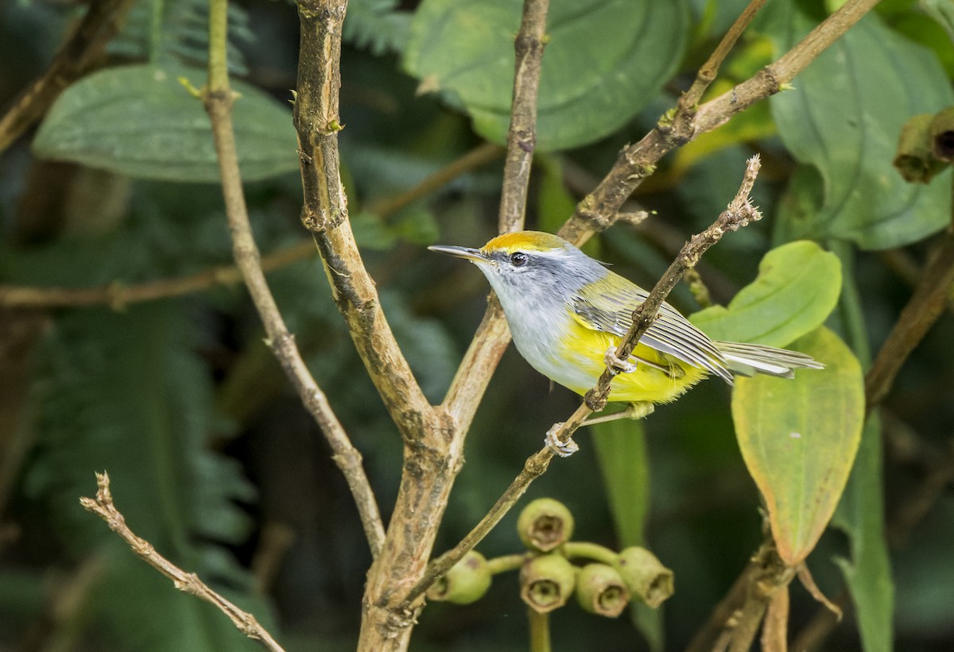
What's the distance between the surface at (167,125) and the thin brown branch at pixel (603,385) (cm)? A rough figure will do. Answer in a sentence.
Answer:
They're about 18 cm apart.
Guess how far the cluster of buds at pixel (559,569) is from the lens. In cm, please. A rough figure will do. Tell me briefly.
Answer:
38 cm.
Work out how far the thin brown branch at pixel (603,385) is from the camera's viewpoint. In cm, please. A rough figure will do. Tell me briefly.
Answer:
Estimated at 34 cm.
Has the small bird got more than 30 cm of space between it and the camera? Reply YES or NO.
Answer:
YES
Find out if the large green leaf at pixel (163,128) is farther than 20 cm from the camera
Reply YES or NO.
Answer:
YES
